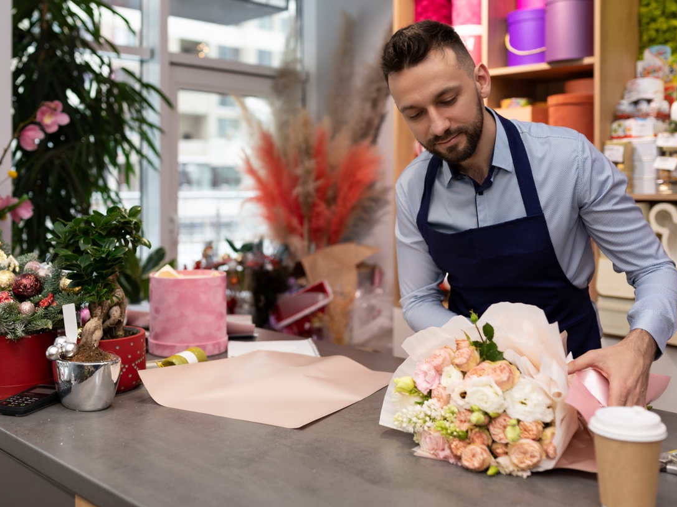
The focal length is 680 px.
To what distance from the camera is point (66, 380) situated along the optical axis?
1.29 m

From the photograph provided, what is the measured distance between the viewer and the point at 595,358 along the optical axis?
1075 mm

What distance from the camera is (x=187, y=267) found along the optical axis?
149 inches

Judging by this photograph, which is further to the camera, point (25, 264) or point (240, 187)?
point (240, 187)

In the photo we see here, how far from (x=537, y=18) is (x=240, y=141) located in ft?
7.22

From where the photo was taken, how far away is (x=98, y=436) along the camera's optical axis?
1165 millimetres

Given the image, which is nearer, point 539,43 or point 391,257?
point 539,43

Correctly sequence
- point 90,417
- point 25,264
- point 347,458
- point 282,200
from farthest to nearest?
point 282,200 → point 25,264 → point 90,417 → point 347,458

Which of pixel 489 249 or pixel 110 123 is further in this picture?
pixel 110 123

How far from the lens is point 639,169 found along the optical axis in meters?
2.50

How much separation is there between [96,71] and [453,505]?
2.90 m

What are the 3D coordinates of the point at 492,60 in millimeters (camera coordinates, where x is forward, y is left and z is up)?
(2812, -634, 799)

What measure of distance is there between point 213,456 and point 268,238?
9.84 ft

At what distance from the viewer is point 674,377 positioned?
2.39 m

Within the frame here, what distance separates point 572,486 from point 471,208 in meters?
0.84

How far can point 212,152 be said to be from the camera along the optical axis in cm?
427

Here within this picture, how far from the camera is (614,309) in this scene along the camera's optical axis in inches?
98.2

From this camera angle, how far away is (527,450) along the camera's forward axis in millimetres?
960

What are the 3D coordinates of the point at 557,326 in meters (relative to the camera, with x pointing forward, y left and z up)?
(1.03, -0.33, -0.11)

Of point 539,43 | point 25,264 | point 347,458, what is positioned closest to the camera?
point 347,458

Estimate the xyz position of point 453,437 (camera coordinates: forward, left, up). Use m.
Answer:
(1.01, -0.17, -0.27)

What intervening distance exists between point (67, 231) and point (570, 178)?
1104 millimetres

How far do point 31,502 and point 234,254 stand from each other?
3.07m
